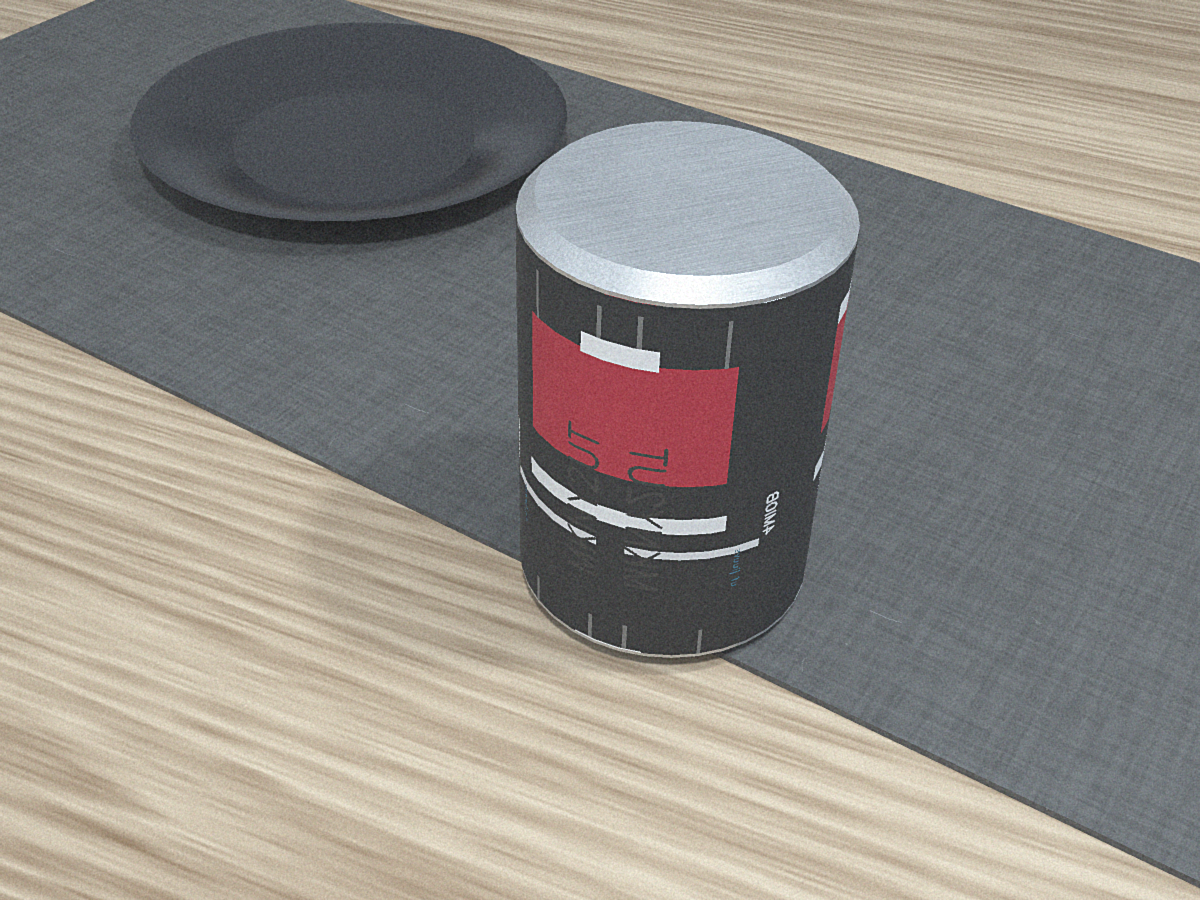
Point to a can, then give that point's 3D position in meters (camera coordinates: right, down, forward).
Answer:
[675,379], at (0.015, -0.014, 0.297)

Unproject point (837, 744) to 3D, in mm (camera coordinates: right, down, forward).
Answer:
(55, 69, 338)

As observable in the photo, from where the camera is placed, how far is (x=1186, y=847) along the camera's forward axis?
31.6 cm

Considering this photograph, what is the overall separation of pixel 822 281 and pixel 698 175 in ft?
0.14

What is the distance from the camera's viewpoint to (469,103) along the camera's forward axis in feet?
1.86

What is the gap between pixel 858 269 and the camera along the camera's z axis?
494 mm

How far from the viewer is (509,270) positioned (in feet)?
1.60

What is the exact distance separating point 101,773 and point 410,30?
0.37 m

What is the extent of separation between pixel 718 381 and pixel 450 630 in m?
0.11

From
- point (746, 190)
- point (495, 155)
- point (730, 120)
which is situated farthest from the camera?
point (730, 120)

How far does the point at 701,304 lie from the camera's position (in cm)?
28.5

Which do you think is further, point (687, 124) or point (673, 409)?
point (687, 124)

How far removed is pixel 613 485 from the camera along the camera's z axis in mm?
319

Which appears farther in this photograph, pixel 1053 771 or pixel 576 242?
pixel 1053 771

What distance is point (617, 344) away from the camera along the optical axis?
0.967 feet

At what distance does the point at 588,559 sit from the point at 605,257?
79mm

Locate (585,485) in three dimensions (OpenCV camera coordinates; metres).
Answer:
(-0.003, 0.008, 0.323)

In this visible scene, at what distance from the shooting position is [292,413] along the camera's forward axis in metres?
0.43
